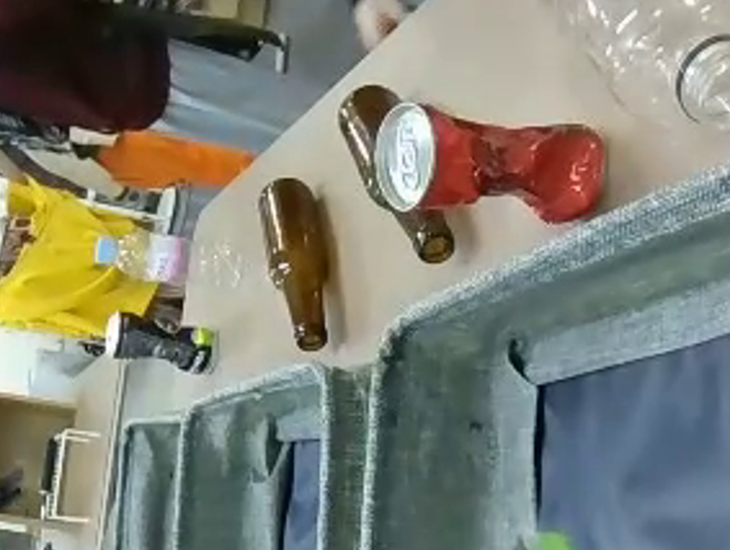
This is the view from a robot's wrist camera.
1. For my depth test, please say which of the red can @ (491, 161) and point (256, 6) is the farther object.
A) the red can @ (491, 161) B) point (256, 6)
B
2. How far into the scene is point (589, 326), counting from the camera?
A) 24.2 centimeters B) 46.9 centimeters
B
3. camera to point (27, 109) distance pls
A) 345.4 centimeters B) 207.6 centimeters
B
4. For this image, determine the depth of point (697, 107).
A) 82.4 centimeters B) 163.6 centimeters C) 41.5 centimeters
C
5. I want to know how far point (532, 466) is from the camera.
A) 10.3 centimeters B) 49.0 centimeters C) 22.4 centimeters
B
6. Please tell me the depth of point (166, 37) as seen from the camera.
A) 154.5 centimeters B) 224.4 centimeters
B
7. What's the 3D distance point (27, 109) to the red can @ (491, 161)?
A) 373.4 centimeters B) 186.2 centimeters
B
